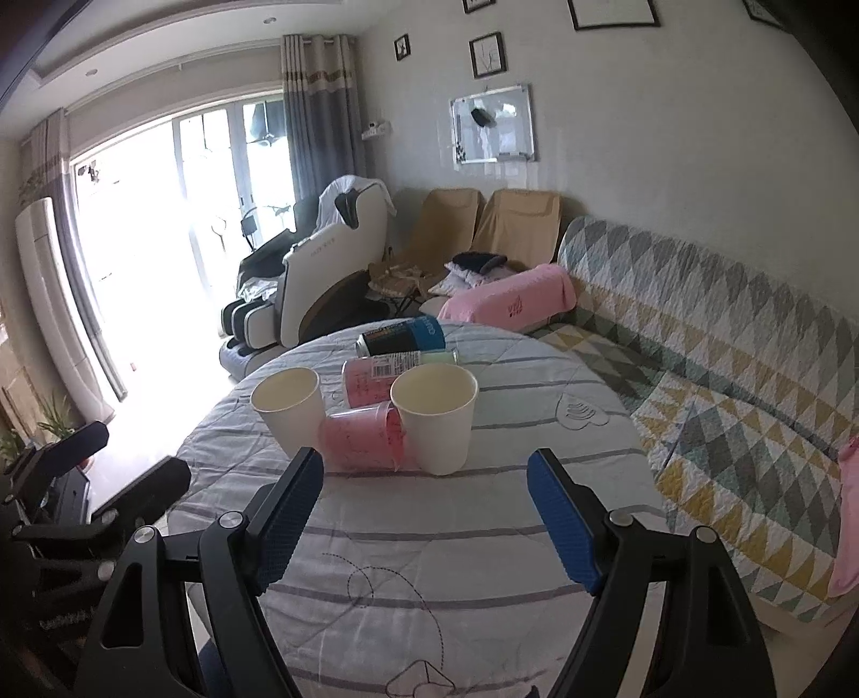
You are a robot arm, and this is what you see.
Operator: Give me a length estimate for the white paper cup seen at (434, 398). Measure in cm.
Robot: 9.5 cm.
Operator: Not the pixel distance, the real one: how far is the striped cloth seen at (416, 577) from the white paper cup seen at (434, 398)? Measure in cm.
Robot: 15.5 cm.
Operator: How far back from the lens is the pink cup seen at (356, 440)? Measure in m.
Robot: 0.279 m.
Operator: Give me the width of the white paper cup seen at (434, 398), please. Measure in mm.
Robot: 59 mm.
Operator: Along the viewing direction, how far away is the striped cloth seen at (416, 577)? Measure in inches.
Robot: 8.1 in.
